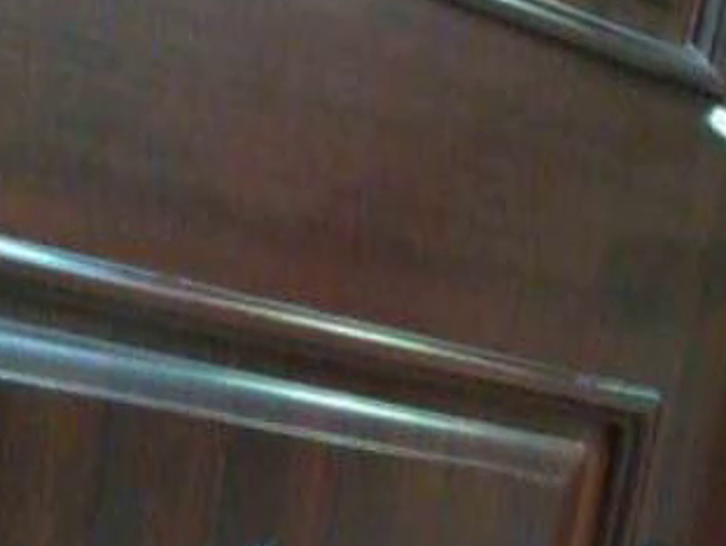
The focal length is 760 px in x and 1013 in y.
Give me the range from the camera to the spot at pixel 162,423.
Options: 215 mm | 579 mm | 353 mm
353 mm

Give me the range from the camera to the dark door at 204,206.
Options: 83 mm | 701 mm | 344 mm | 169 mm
344 mm

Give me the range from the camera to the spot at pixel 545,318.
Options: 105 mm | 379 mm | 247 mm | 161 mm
379 mm

